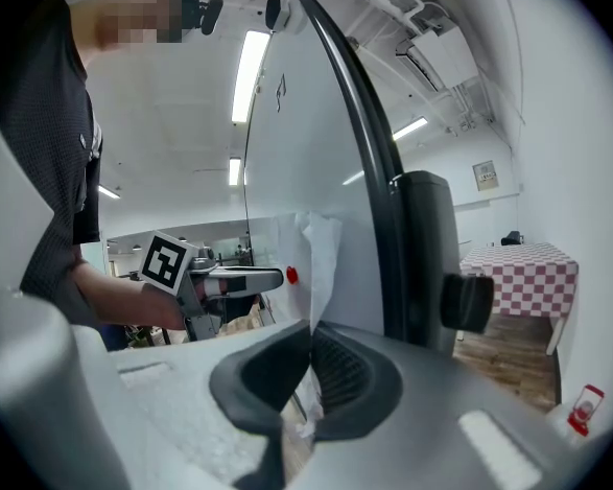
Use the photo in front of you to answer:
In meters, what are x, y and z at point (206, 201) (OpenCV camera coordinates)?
(-2.804, -1.212, 3.915)

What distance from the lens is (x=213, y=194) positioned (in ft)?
13.05

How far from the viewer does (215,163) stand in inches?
143.88

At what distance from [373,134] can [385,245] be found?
0.06 metres

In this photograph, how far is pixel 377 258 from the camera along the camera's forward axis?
0.09 meters

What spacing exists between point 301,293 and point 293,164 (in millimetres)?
183

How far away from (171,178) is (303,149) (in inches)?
199.42

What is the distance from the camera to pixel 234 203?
14.090 ft

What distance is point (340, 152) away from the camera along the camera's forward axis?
0.347 ft

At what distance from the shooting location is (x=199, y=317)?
17.8 centimetres

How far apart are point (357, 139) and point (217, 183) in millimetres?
4910

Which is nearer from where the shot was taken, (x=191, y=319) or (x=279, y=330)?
(x=279, y=330)

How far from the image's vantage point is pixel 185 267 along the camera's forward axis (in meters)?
0.16

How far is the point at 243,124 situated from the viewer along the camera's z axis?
105.99 inches

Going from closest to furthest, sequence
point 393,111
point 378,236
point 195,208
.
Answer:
point 378,236 < point 393,111 < point 195,208

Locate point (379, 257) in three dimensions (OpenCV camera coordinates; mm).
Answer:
(41, 7, 84)

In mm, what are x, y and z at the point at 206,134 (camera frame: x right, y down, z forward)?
(-2193, -2383, 2672)

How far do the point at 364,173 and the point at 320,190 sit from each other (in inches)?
2.39

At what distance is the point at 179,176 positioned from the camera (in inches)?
133.21

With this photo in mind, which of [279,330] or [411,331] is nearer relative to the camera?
[411,331]

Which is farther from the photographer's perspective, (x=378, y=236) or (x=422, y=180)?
(x=378, y=236)

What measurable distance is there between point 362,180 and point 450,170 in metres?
4.00

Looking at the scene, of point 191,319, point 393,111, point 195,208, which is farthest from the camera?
point 195,208
